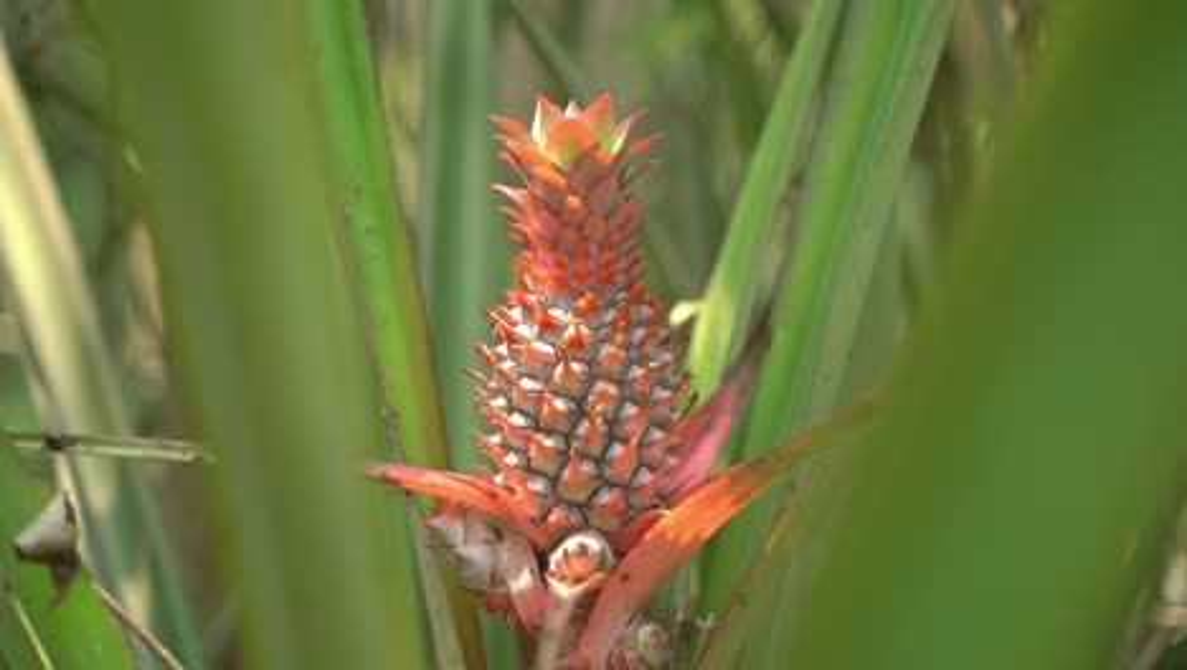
Operator: What's the span of the orange pineapple crown along its longest direction? Tell me briefly.
Robot: Roughly 75 mm.
Operator: Planning a pinch grasp: is the ornamental pineapple at (582, 336) narrower than the 100 mm finger gap?
Robot: Yes
Operator: Report the point-to-point distance between the orange pineapple crown at (574, 199) and the ornamental pineapple at (582, 336). Tell me briefly.
Robot: Around 53 mm.
Operator: What size is the ornamental pineapple at (582, 336) along its longest edge? Tell me briefly.
Robot: close to 164 mm
Operator: What distance separates the orange pineapple crown from the camera? Tell me briefly.
Robot: The orange pineapple crown sits about 881 mm away.
